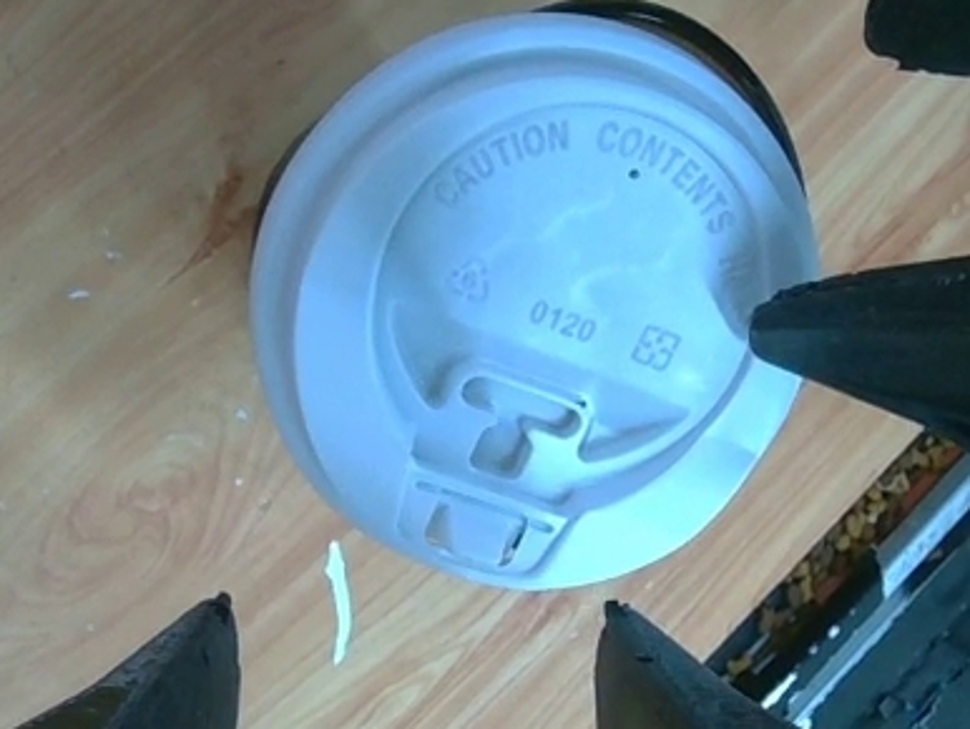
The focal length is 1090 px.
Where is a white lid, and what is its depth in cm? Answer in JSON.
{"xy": [536, 224], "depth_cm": 15.6}
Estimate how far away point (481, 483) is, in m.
0.171
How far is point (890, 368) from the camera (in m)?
0.142
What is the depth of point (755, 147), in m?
0.159
